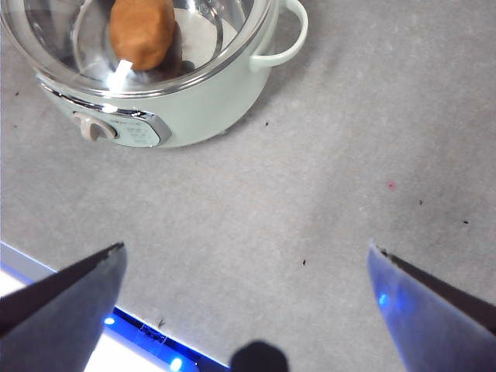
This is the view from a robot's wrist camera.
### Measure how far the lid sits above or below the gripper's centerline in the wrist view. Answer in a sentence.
The vertical component of the lid's offset from the gripper axis, in the wrist image, is 8.4 centimetres up.

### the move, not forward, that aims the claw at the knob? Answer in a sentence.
Lining up the fingers on the knob means moving them 14.4 centimetres left and 0.5 centimetres up.

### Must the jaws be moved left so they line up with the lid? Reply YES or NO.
YES

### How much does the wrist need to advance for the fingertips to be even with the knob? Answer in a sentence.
Projected onto the approach axis, the distance from the fingertips to the knob comes to 20.9 centimetres.

